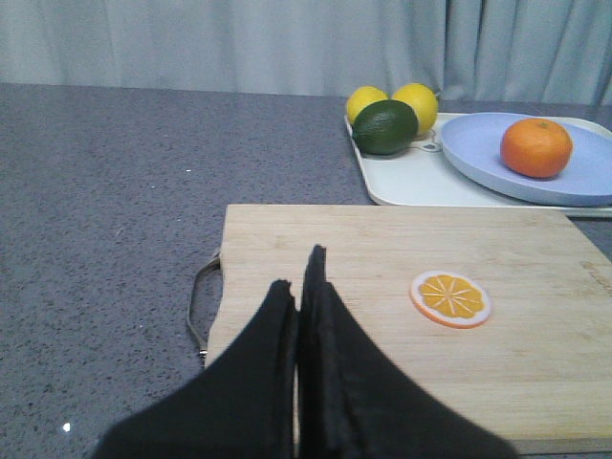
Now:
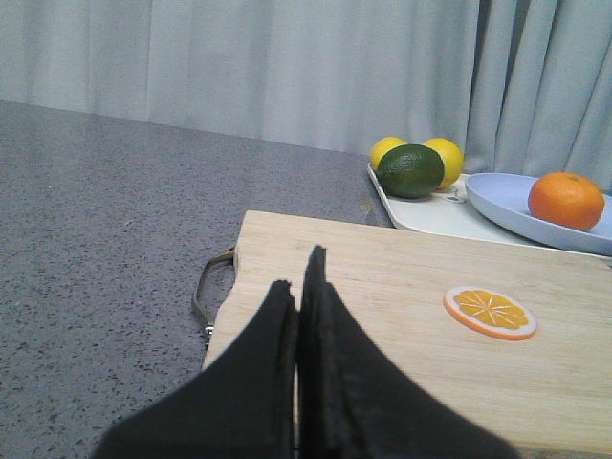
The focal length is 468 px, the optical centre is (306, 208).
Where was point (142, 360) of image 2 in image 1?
[150, 388]
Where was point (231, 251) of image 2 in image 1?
[217, 257]
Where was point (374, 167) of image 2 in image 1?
[350, 122]
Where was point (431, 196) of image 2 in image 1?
[408, 147]
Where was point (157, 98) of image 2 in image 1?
[126, 61]
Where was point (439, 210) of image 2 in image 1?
[414, 167]
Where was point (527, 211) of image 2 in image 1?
[500, 160]
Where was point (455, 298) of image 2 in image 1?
[419, 288]
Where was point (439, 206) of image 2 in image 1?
[415, 159]
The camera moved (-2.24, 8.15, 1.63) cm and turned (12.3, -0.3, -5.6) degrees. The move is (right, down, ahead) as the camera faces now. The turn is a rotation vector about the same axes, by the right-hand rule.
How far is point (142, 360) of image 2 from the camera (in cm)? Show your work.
Same point in image 1: (150, 388)
Lens distortion: small
Corrected for the turn = (150, 388) rotated by (-12.3, 0.3, 5.6) degrees = (111, 496)
Parallax in y = 496 - 360 = 136 px
Pixels from centre = 496 - 208 = 288 px
Depth = (focal length * move down - pixels from centre * move ahead) / parallax = (468 * 8.15 - 288 * 1.63) / 136 = (3814.2 - 469.44) / 136 = 3344.76 / 136 = 24.6 cm
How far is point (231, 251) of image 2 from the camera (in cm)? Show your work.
Same point in image 1: (217, 257)
Lens distortion: small
Corrected for the turn = (217, 257) rotated by (-12.3, 0.3, 5.6) degrees = (206, 353)
Parallax in y = 353 - 251 = 102 px
Pixels from centre = 353 - 208 = 145 px
Depth = (focal length * move down - pixels from centre * move ahead) / parallax = (468 * 8.15 - 145 * 1.63) / 102 = (3814.2 - 236.35) / 102 = 3577.85 / 102 = 35.1 cm
